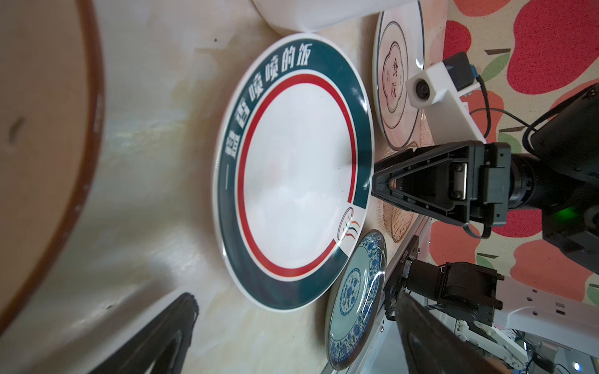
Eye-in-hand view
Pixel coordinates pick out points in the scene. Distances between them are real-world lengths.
The spot at 62,314 to the spot at 349,233, how far?
Answer: approximately 19.6 cm
Estimate depth: the spot at 153,224.
Answer: approximately 9.5 cm
what is distance of the spot at 123,181 to the camera
Answer: approximately 8.5 cm
Tell me how far into the scene the spot at 62,314 sits, measured from the camera.
Answer: approximately 7.7 cm
Work out how far the spot at 342,212 is from the camera's viewpoint.
Answer: approximately 20.6 cm
Estimate the extra distance from the camera to the spot at 253,27 compared with the spot at 408,328.
Answer: approximately 3.4 cm
